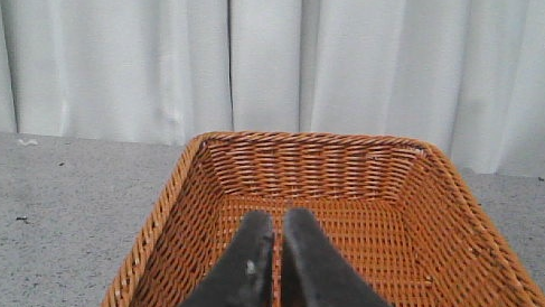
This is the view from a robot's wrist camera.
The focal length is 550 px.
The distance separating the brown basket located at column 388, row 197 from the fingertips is 0.442 m.
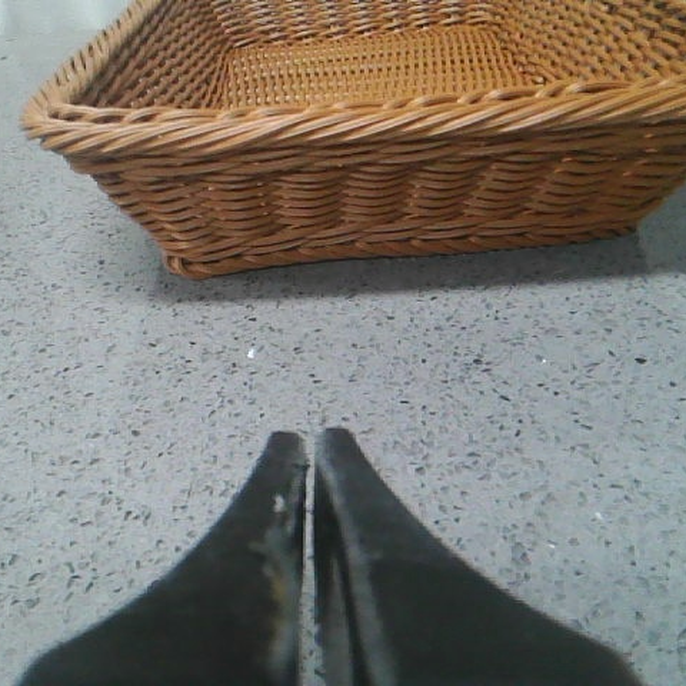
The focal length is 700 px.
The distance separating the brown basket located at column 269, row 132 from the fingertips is 0.117 m.
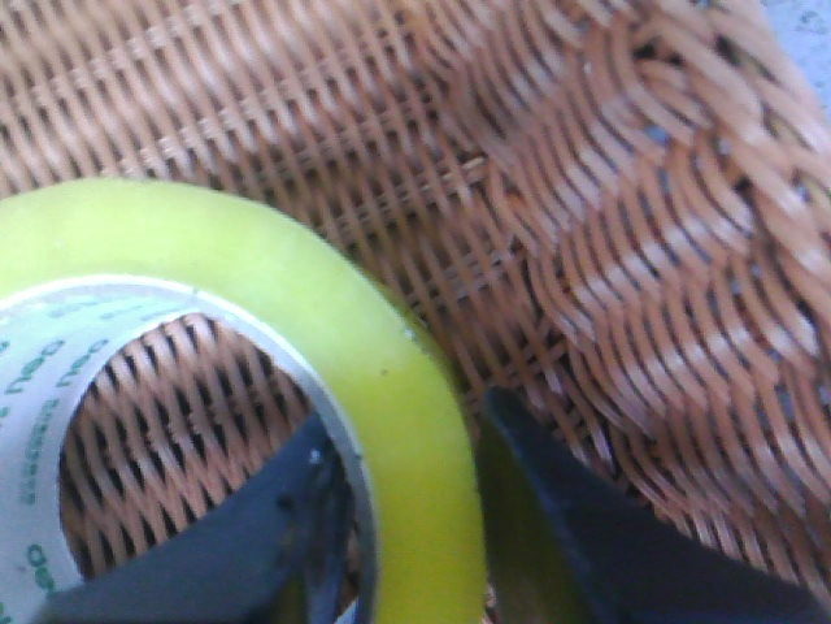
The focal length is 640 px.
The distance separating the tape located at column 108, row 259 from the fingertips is 0.062 m.
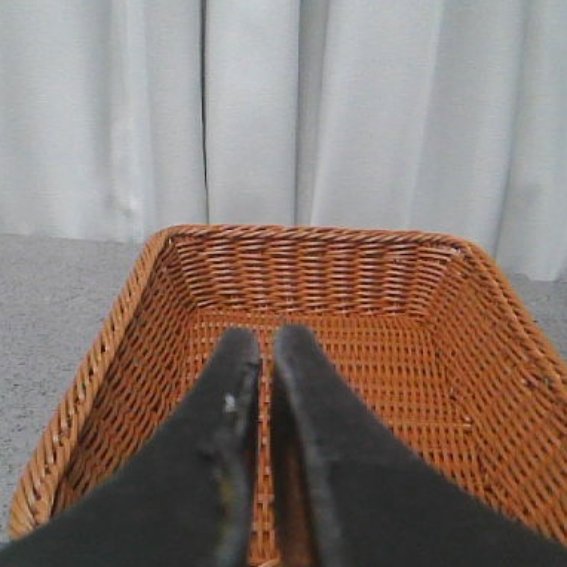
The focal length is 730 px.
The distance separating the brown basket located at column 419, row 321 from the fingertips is 0.438 m.
